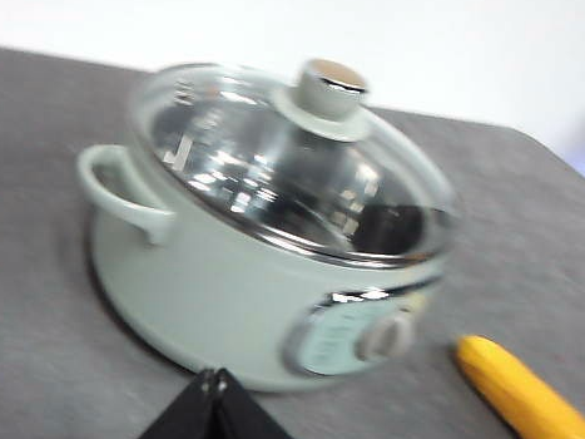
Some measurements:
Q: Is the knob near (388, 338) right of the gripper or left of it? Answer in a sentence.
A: In this image, the knob near (388, 338) sits on the gripper's right.
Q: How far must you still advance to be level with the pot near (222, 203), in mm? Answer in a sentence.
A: The along-axis distance from the fingertips to the pot near (222, 203) works out to 187 mm.
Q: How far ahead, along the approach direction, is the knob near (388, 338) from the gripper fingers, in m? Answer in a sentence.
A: Along the gripper's pointing direction, the knob near (388, 338) lies ahead of the fingertips by 0.199 m.
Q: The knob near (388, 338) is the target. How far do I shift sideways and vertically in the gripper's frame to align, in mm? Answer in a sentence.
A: In the gripper frame, pointing the fingers straight at the knob near (388, 338) calls for a shift of 108 mm right and 88 mm down.
